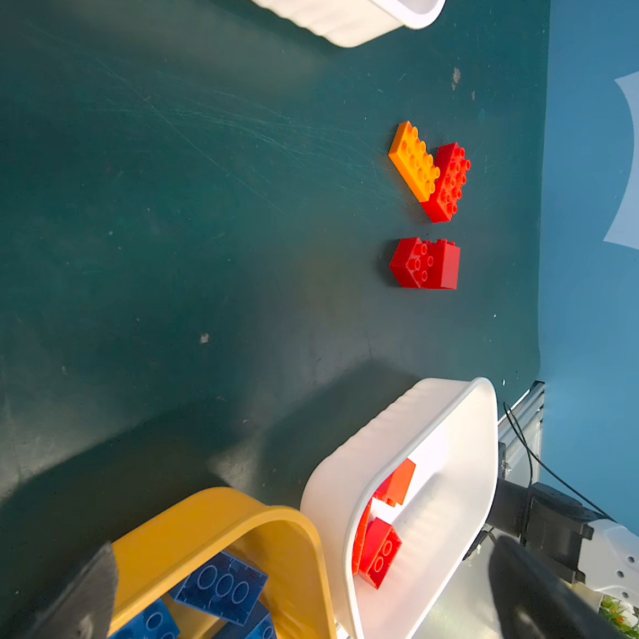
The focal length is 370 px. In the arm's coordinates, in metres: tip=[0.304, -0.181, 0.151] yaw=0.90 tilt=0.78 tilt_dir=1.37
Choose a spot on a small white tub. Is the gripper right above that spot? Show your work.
Small white tub: pixel (347, 9)
Spot straight below the gripper: (122, 411)
Gap right in the image ≈ 0.120 m
Gap up in the image ≈ 0.208 m
Image right, in the arm's axes = (cos(yaw), sin(yaw)) = (cos(0.90), sin(0.90)) = (0.622, 0.783)
Image up, in the arm's axes = (-sin(yaw), cos(yaw)) = (-0.783, 0.622)
Move = gap right × image right + gap up × image up = 0.120 × (0.622, 0.783) + 0.208 × (-0.783, 0.622) = (-0.088, 0.223) m
Goal = tip + move = (0.304, -0.181) + (-0.088, 0.223) = (0.216, 0.042) m
Distance to move = √((-0.088)² + 0.223²) = 0.240 m
Lined up (within 0.02 m)? 0.240 ≥ 0.02, so no
